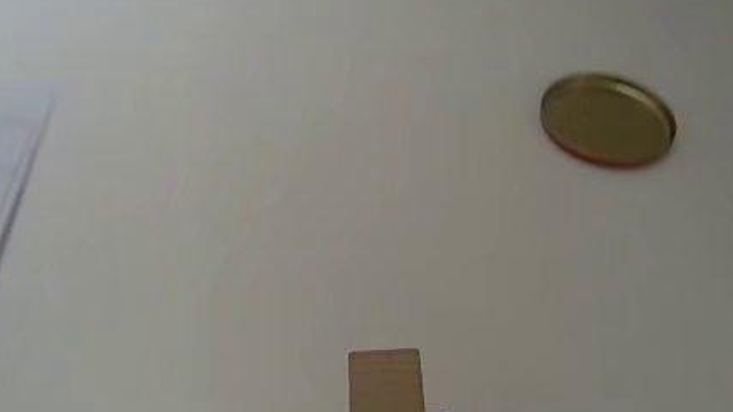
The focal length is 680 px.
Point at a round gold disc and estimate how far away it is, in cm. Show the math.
Position in the image: (602, 118)
Edge pixels: (542, 110), (675, 129)
Span in the image = √((675 − 542)² + (129 − 110)²) = 134 px
Real span ≈ 6.6 cm
Distance from the camera = focal length × real span ÷ span in the image = 680 × 6.6 ÷ 134 = 33.5 cm
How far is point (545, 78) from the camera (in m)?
0.36
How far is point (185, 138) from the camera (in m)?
0.32
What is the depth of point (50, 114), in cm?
32.6
